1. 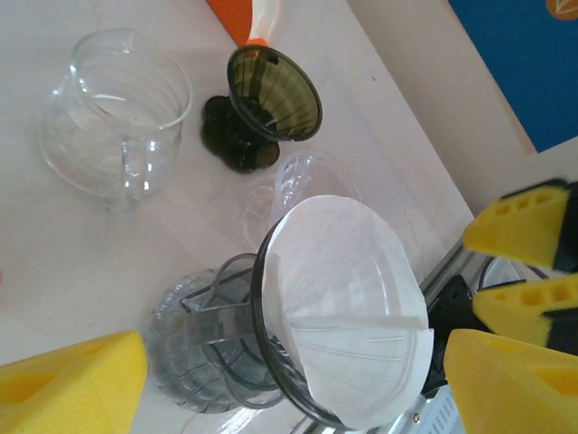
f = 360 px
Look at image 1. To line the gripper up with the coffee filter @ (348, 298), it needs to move 0.029 m right.
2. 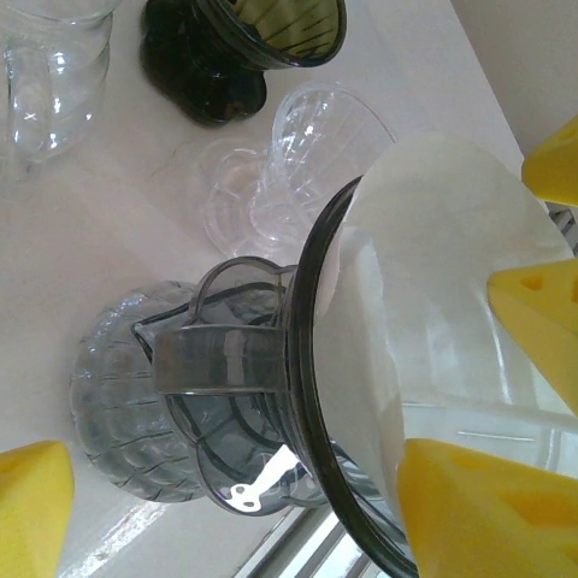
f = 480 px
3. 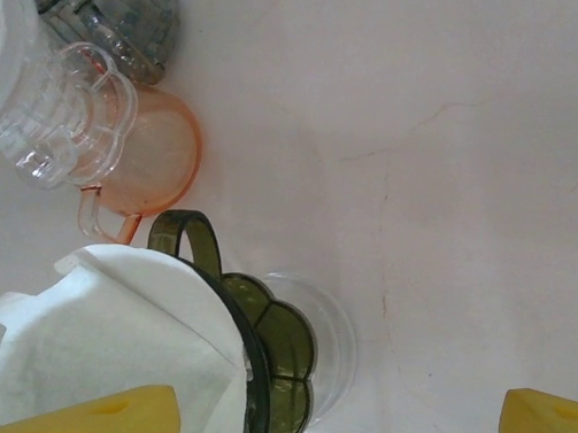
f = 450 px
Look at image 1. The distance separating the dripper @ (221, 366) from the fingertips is 0.128 m.
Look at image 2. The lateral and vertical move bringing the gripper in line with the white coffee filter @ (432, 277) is 0.057 m right and 0.016 m up.
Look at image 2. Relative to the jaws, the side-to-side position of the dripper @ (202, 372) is 0.007 m left.
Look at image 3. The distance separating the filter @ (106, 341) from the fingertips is 0.109 m.
